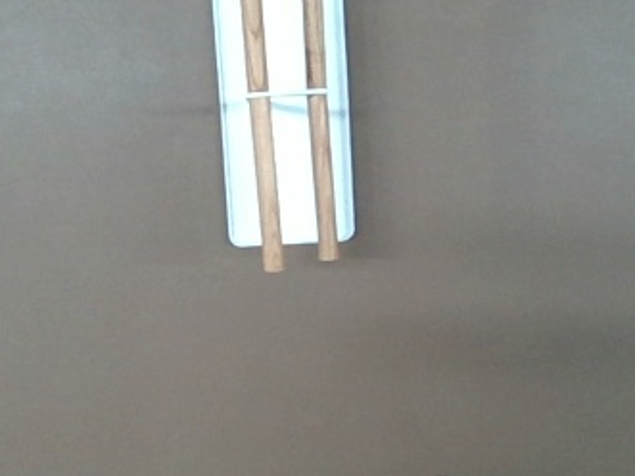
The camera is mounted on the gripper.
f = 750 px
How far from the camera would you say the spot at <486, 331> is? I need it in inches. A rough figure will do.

Somewhere near 26 inches.

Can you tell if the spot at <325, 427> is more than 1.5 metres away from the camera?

No.

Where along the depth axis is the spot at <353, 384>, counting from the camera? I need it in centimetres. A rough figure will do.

66 centimetres, roughly.

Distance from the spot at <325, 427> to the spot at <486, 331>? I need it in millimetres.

Best guess: 164 millimetres.

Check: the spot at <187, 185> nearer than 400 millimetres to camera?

No.

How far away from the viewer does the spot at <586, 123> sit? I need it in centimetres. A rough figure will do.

It's roughly 63 centimetres from the lens.

